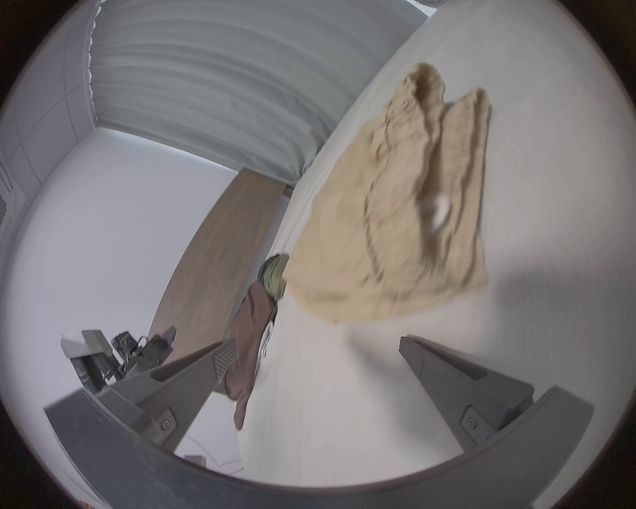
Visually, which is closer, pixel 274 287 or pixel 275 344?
pixel 275 344

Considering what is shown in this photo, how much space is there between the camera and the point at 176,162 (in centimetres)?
106.1

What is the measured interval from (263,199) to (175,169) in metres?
0.80

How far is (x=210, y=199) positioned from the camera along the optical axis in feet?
3.60

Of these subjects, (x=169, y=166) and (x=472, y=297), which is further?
(x=169, y=166)

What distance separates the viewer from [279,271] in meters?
0.42

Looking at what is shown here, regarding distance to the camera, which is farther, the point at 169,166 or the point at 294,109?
the point at 169,166

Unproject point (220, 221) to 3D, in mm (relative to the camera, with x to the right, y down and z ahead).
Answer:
(-627, -214, 1006)

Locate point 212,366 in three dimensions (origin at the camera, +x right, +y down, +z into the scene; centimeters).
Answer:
(-5.0, 5.3, 6.5)

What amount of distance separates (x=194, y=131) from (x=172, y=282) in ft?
3.66

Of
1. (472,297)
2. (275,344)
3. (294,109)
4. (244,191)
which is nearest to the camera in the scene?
(472,297)

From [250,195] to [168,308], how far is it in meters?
0.90

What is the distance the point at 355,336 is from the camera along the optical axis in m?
0.13

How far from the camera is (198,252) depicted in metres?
0.88

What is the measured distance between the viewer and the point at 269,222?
3.775 feet

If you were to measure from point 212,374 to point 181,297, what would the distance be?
38.68 inches

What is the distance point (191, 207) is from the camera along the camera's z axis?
1.01 meters

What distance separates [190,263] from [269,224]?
0.56m

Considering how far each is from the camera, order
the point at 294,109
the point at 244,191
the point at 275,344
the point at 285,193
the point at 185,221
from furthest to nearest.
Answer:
the point at 285,193
the point at 244,191
the point at 185,221
the point at 294,109
the point at 275,344

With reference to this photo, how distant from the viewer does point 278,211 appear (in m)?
1.24

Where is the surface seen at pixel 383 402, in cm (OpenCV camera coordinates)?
(4.0, 9.0, 8.1)

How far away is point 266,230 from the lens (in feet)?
3.70

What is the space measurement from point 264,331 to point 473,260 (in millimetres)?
413
